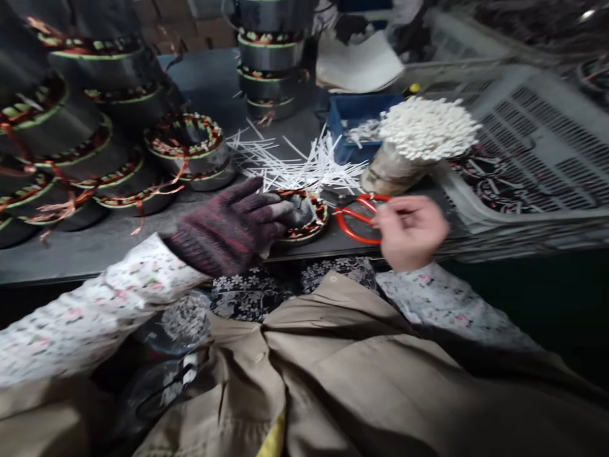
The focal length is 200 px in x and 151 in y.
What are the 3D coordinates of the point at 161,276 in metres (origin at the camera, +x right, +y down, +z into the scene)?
(-0.124, 0.055, 0.153)

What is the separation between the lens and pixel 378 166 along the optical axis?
1.086ft

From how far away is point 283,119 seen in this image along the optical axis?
48.6 centimetres

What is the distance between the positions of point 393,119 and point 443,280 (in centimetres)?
26.0

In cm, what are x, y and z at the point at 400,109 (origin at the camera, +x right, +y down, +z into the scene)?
(11.5, -19.5, 26.9)

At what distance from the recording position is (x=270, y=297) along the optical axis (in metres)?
0.421

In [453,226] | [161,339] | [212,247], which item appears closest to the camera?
[212,247]

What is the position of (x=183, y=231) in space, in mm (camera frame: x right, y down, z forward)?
(-121, 4, 182)

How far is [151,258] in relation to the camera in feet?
0.497

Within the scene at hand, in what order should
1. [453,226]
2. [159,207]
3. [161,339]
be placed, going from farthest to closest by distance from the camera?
[161,339] → [453,226] → [159,207]

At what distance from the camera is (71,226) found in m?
0.301

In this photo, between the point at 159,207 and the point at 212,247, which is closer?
the point at 212,247

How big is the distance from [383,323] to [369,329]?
0.041 metres

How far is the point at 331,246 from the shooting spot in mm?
334

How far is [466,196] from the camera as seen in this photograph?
0.395 meters

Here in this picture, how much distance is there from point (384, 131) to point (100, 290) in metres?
0.385

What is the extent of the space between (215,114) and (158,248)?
1.851 feet

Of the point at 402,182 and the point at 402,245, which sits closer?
the point at 402,245

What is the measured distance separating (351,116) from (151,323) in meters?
1.122

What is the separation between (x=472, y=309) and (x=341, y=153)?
353mm

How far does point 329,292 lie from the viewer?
0.430 meters

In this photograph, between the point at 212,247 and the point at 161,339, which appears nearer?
the point at 212,247

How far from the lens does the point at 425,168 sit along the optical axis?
12.32 inches
